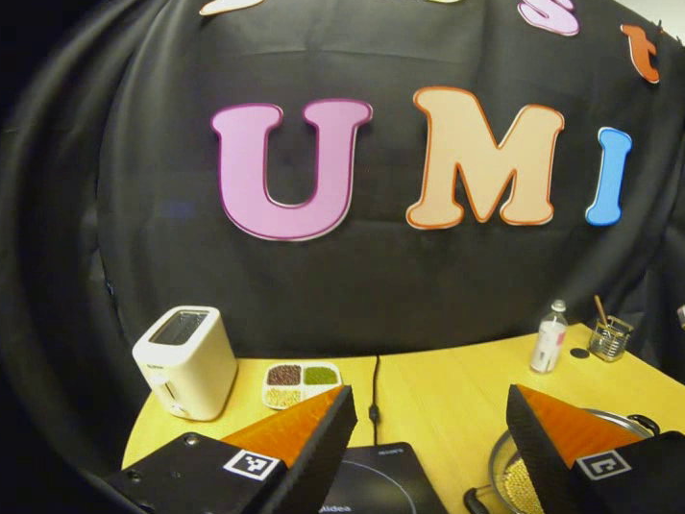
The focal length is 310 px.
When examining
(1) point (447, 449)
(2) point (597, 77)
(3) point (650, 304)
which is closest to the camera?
(1) point (447, 449)

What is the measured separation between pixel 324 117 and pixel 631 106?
770 mm

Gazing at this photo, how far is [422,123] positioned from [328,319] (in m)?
0.463

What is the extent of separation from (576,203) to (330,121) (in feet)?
1.849

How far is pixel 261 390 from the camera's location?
53.3cm

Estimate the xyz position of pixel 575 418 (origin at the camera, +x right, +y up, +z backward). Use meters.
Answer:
(0.086, -0.076, -0.079)

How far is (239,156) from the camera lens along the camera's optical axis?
50.8cm

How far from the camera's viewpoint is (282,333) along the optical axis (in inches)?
24.96

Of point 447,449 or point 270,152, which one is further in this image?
point 270,152

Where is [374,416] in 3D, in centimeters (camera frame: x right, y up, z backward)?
(3.3, -29.1, -43.4)

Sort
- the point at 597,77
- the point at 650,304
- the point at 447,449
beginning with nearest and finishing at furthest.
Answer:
the point at 447,449 → the point at 597,77 → the point at 650,304

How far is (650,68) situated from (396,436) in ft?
4.075

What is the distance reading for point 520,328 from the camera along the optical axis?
65.5 cm

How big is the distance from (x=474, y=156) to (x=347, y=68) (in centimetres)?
29.7

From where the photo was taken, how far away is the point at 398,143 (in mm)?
492

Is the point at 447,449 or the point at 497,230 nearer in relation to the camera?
the point at 447,449

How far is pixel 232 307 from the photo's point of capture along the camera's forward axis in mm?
610

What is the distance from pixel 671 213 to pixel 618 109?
1.574 ft

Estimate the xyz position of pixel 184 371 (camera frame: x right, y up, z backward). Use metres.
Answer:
(-0.254, -0.188, -0.394)

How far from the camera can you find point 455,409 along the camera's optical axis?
0.446 meters

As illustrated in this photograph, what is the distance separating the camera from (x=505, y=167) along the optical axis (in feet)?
1.614

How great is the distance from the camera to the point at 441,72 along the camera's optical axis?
0.444 metres

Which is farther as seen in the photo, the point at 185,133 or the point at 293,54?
the point at 185,133
